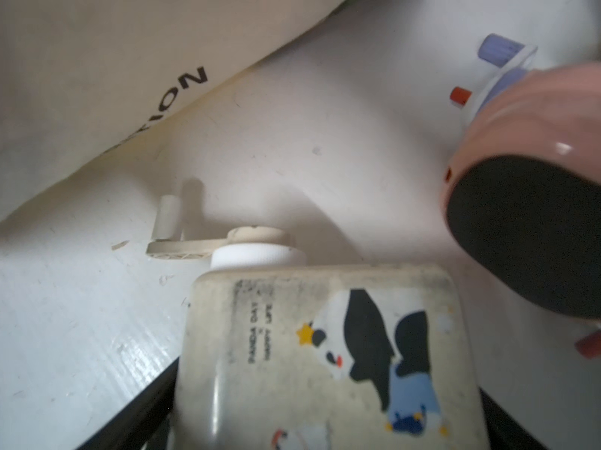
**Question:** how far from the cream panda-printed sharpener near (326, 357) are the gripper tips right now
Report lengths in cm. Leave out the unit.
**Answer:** 3.8

